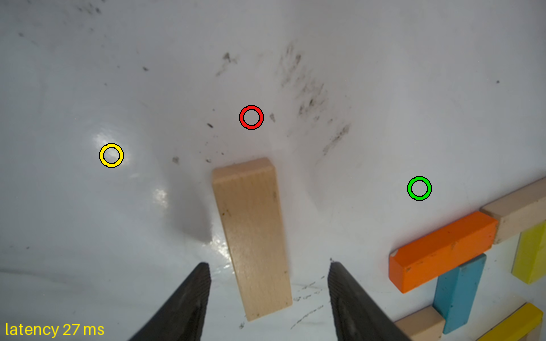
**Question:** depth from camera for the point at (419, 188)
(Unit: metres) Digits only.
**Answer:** 0.133

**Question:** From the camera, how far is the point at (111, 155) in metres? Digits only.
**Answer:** 0.081

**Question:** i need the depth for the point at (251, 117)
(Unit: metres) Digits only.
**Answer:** 0.090

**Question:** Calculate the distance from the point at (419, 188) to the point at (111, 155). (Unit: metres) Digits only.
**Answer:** 0.180

